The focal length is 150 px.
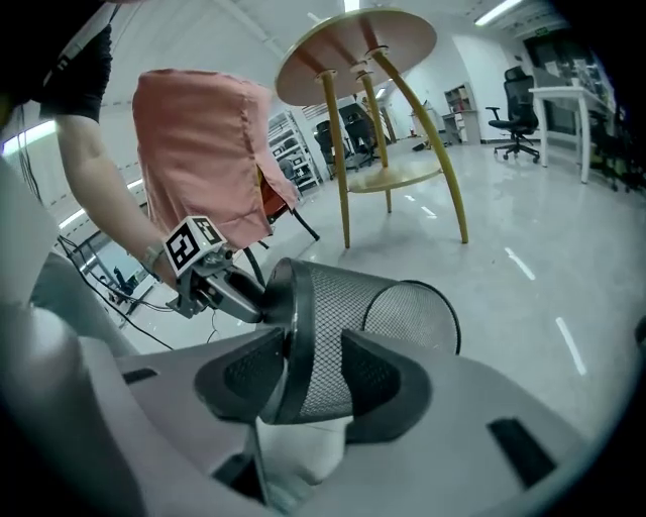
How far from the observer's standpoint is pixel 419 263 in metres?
0.485

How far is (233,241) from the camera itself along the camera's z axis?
1.547 feet

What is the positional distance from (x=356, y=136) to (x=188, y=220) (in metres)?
3.568

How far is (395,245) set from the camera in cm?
61.6

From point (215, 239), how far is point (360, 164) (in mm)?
3743

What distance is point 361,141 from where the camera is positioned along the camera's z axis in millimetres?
2636

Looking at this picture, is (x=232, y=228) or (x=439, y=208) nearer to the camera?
(x=232, y=228)

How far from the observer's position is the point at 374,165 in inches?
109.68

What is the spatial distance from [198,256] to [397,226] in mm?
808

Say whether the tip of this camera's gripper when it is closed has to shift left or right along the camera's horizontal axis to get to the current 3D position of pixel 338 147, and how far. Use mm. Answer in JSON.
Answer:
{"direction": "right", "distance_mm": 91}

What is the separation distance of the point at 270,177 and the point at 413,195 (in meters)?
0.962

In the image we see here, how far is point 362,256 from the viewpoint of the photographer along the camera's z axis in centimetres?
65.6

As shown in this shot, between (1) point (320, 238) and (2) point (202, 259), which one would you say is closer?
(2) point (202, 259)

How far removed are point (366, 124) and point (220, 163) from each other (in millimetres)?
3344

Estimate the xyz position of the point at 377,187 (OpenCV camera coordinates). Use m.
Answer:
(0.191, -0.219, 0.431)

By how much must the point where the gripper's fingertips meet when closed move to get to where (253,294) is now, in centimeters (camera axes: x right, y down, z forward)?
(-10.3, 1.3, 15.2)

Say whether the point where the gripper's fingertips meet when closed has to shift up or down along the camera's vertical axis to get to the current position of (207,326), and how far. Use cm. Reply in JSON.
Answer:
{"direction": "down", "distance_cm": 32.8}

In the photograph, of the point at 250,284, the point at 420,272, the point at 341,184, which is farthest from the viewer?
the point at 341,184

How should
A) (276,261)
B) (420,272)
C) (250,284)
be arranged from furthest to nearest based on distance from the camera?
1. (276,261)
2. (420,272)
3. (250,284)

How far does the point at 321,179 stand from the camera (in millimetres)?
3483

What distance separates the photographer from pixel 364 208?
3.512ft

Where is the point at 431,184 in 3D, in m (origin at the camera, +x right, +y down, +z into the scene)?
(0.931, -0.590, 0.980)

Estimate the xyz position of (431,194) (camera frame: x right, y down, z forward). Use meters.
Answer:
(0.785, -0.429, 0.842)

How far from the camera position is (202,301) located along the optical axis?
0.205 meters

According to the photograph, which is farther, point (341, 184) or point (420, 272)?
point (341, 184)

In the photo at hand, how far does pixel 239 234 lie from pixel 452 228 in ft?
2.816

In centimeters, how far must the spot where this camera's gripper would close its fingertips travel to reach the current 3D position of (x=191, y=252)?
19.3
